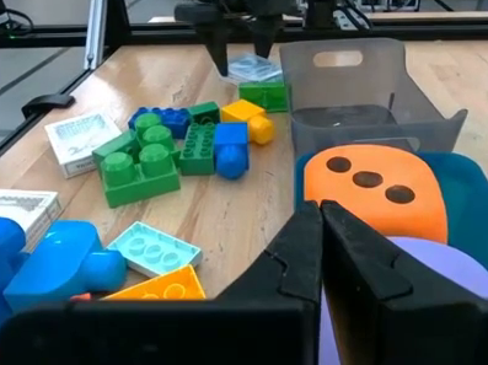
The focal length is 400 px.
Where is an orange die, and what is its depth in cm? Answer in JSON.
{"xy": [379, 181], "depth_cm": 23.5}
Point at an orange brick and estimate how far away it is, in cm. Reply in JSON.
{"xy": [173, 286], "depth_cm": 24.7}
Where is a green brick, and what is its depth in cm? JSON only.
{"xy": [196, 160], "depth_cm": 37.0}
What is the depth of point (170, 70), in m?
0.61
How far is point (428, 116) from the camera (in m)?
0.36
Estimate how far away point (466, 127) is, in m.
0.44
